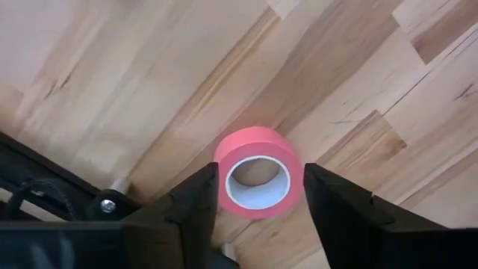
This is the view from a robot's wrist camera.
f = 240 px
the pink tape roll at pixel 258,181 distance along gripper axis:
0.07 m.
Wrist image vertical direction from the gripper axis for the pink tape roll at pixel 258,181:
Down.
